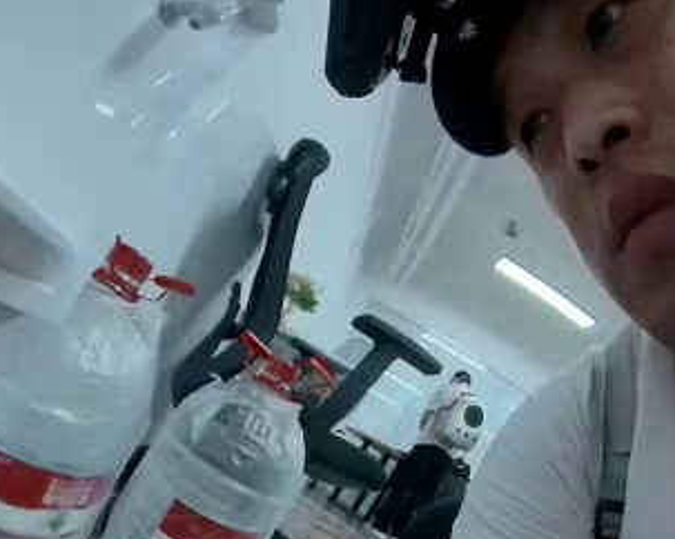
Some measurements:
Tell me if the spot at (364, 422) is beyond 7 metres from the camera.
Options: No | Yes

No

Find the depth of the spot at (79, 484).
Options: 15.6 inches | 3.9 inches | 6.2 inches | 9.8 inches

9.8 inches

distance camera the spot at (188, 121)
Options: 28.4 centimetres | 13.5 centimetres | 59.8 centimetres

28.4 centimetres

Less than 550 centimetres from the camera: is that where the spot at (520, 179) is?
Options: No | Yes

Yes

